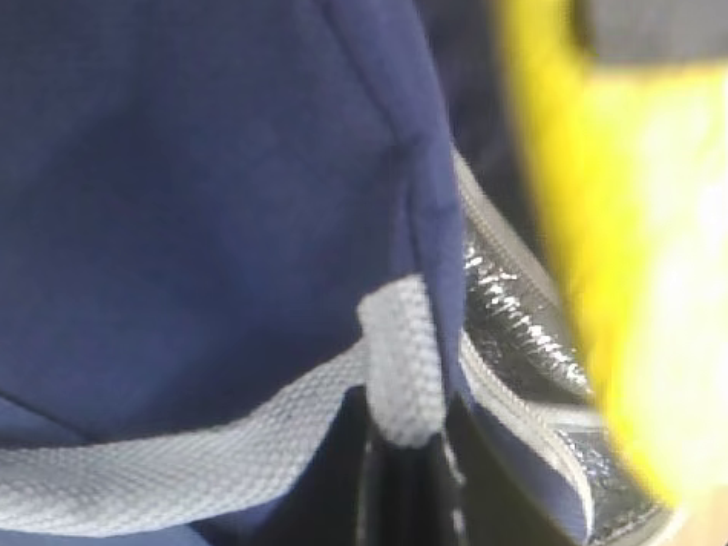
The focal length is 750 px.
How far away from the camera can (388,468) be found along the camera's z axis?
0.329 feet

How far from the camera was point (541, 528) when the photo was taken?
0.079m

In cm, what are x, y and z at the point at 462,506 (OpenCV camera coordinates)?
(1.1, 2.5, 8.3)

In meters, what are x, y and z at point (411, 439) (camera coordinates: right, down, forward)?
(0.006, 0.022, 0.101)

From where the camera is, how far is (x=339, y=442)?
98 millimetres

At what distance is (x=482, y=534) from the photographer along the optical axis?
7.8 cm

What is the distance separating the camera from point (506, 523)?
0.080 meters

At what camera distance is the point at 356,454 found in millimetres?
94

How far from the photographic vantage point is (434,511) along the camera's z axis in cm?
9.0

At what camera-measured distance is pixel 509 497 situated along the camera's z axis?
3.35 inches

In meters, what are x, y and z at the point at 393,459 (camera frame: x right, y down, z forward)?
(0.004, 0.025, 0.101)

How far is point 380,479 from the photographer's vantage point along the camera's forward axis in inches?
3.80
